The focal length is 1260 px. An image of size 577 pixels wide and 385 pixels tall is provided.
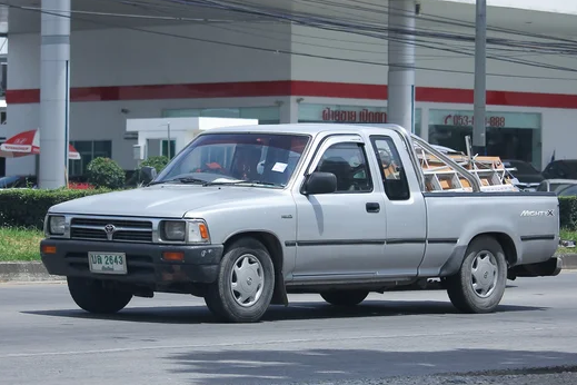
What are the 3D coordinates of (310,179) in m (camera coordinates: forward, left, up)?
(11.24, -0.20, 0.11)

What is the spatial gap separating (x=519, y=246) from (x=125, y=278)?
4477 mm

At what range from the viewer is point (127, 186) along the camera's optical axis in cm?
3104

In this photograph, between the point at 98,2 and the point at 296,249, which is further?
the point at 98,2

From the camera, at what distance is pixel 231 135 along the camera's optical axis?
1194cm

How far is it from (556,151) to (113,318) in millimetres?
41736

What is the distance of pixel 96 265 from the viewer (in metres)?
10.8

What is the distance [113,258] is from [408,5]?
28.9m

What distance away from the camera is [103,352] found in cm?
906

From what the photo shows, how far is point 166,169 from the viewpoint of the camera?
12.0 metres

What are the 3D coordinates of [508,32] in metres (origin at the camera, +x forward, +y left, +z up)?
(45.91, -8.05, 5.83)

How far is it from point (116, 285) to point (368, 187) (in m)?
2.55

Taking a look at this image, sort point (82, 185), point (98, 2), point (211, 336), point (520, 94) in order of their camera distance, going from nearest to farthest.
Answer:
point (211, 336) < point (82, 185) < point (98, 2) < point (520, 94)

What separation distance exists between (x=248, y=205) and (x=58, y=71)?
22.3 m

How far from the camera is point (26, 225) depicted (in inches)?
835

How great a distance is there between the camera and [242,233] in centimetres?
1077

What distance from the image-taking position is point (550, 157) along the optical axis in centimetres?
5087

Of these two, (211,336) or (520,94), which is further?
(520,94)

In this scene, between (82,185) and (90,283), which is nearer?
(90,283)

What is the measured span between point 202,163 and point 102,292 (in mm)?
1515

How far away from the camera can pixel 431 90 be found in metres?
46.5

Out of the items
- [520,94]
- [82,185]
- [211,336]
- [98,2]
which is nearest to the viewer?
[211,336]

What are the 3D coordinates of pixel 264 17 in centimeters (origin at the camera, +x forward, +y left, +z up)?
(4040, 79, 563)
